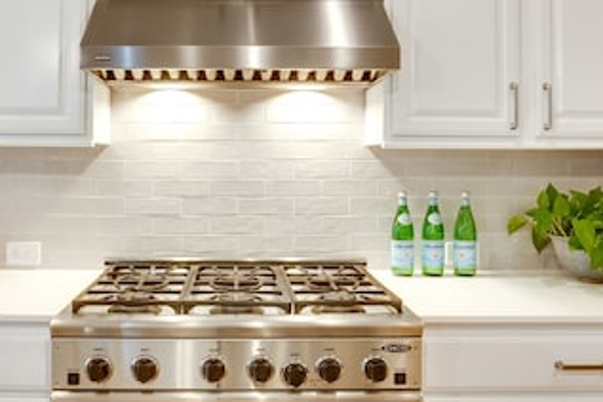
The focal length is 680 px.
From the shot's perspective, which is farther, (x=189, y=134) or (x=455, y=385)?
(x=189, y=134)

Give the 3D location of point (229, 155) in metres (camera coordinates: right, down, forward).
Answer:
(-0.28, -0.17, 2.54)

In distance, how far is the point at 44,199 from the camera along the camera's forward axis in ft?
8.19

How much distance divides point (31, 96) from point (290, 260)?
3.57 feet

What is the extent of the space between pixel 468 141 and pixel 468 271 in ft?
1.67

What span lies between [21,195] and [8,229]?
137 millimetres

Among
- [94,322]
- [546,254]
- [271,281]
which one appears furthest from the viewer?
[546,254]

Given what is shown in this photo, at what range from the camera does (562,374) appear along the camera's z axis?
79.3 inches

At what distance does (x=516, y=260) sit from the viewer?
8.79ft

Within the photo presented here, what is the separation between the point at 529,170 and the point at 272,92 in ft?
3.34

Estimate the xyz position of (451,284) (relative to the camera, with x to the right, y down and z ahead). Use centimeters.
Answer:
(51, 28, 243)

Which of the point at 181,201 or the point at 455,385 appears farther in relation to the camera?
the point at 181,201

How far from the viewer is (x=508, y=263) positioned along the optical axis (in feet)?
8.78

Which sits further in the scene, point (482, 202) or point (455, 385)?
point (482, 202)

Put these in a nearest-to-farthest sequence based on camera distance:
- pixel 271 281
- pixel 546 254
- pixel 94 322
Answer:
pixel 94 322 < pixel 271 281 < pixel 546 254

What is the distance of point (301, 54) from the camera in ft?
6.59

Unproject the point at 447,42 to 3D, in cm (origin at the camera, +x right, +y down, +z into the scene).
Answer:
(48, -53, 225)

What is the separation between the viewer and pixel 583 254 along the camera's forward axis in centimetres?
237

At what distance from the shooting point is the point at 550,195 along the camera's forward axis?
2.41 m

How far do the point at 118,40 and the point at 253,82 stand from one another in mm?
613

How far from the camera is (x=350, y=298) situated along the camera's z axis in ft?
6.70

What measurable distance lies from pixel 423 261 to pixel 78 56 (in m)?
1.41

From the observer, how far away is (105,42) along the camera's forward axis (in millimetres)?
1981
